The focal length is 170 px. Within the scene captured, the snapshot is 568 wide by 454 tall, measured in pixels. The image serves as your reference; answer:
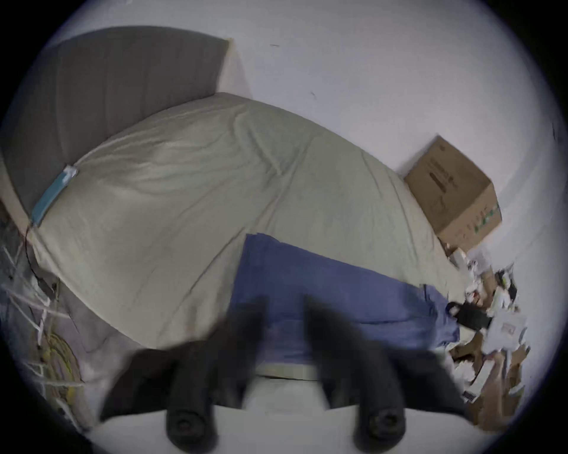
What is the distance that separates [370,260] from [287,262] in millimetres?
208

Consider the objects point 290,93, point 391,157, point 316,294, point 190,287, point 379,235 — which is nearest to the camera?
point 190,287

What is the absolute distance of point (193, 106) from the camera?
51.1 centimetres

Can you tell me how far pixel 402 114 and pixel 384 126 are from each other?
0.169 metres

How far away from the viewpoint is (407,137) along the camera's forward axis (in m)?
0.879

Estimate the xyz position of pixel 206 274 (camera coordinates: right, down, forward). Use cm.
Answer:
(-9.9, 6.0, 19.7)

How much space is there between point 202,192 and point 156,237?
0.116m

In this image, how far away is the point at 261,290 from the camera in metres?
0.208

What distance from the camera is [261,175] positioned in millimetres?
365

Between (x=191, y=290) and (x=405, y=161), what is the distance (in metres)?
1.467

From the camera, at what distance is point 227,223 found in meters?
0.256

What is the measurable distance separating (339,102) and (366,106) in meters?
0.179

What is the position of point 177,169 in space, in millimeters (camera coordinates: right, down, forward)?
(-214, -117, 283)

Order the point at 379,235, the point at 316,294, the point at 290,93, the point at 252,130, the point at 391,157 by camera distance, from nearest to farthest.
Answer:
1. the point at 316,294
2. the point at 379,235
3. the point at 252,130
4. the point at 290,93
5. the point at 391,157

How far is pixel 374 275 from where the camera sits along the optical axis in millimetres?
308

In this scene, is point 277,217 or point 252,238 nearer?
point 252,238

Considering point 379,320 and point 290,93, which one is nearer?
point 379,320

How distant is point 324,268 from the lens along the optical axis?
0.886 feet

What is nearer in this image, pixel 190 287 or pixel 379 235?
pixel 190 287

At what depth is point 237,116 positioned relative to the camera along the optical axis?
1.834 feet

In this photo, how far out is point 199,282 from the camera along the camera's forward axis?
18.6 centimetres

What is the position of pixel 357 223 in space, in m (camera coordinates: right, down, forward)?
(0.186, -0.012, 0.404)

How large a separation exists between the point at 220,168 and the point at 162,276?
0.819ft
